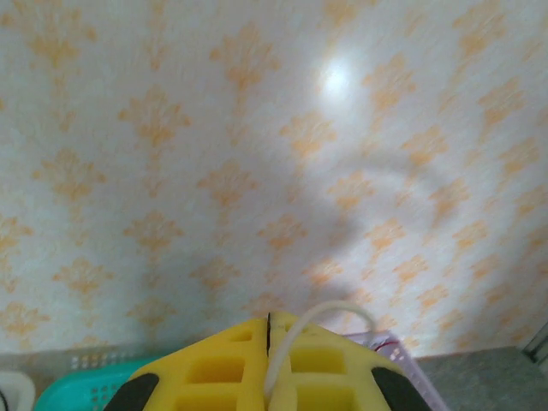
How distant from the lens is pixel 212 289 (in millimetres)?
419

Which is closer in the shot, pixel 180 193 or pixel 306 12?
pixel 306 12

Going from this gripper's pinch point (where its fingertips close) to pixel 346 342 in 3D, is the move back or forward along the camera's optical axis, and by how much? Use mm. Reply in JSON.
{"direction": "back", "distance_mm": 22}

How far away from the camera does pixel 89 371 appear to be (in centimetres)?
39.5

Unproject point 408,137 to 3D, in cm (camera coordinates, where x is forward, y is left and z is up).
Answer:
(36.1, -14.9, 7.4)

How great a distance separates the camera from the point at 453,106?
0.352m

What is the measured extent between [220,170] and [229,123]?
4.9 centimetres

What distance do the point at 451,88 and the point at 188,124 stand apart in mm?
265

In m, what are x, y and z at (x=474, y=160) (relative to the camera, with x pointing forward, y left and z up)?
(0.401, -0.246, 0.055)

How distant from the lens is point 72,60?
0.252m

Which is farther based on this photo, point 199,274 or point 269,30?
point 199,274

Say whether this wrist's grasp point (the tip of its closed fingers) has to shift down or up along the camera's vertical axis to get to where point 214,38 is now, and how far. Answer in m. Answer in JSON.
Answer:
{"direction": "up", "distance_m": 0.168}

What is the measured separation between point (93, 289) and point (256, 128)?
256mm

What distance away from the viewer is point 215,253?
1.275ft

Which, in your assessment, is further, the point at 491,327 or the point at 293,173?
the point at 491,327

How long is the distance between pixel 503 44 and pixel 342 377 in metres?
0.391

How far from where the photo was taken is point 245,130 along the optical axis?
1.034 ft

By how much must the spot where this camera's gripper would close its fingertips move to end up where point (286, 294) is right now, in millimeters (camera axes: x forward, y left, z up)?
(363, -21, -85)

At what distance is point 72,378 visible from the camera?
38.2 cm

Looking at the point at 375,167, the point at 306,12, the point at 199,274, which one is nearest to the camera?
the point at 306,12

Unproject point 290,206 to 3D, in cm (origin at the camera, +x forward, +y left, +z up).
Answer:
(37.6, -2.3, -0.1)

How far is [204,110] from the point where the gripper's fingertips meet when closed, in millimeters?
242

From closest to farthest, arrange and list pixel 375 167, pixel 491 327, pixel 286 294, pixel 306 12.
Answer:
pixel 306 12, pixel 375 167, pixel 286 294, pixel 491 327

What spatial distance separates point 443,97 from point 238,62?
21.5 centimetres

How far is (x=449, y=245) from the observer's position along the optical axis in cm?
48.0

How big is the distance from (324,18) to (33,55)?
0.225 meters

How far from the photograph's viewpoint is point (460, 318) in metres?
0.599
